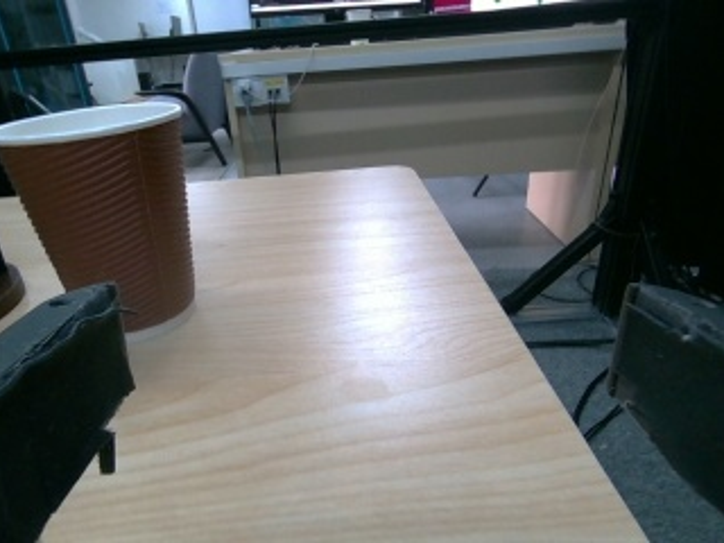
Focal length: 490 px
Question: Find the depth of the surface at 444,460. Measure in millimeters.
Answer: 177 millimeters

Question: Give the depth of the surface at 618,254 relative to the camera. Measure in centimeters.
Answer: 131.0 centimeters

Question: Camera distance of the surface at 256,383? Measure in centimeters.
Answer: 21.7 centimeters

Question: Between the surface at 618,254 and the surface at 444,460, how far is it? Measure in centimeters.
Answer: 130.0 centimeters

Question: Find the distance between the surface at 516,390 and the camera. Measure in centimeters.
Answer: 21.0 centimeters

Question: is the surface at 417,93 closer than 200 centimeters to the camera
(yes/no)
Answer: yes

